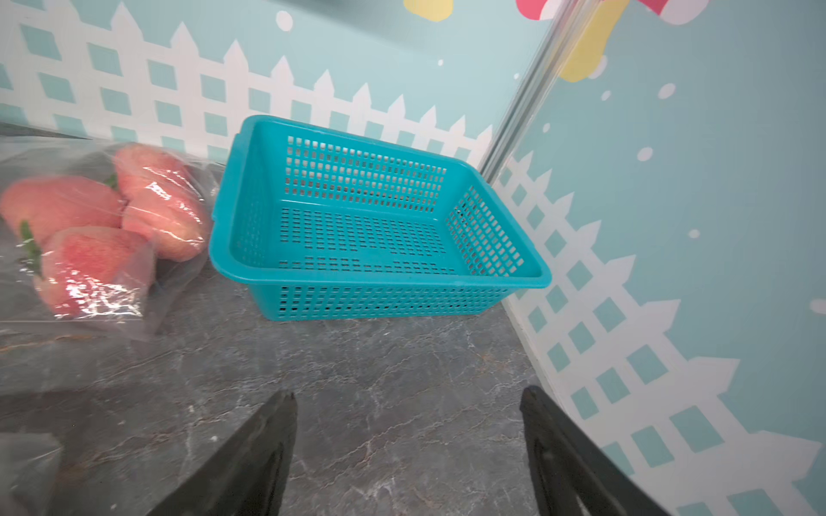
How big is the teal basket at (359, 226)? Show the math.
Real size: about 35.1 cm
Opposite edges: (215, 205), (550, 280)
Size in pixels = sqrt((550 - 215)^2 + (280 - 205)^2) = 343 px
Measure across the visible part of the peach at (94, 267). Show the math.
Real size: about 6.9 cm
Opposite edges: (94, 226), (94, 315)
Size in pixels = 315 - 226 = 89 px
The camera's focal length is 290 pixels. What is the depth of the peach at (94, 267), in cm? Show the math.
Depth = focal length * real size / size in pixels = 290 * 6.9 / 89 = 22.5 cm
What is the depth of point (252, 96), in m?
0.443
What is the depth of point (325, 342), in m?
0.308
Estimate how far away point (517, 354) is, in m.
0.389
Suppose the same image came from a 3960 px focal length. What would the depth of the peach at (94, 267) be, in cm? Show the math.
Depth = focal length * real size / size in pixels = 3960 * 6.9 / 89 = 307.0 cm
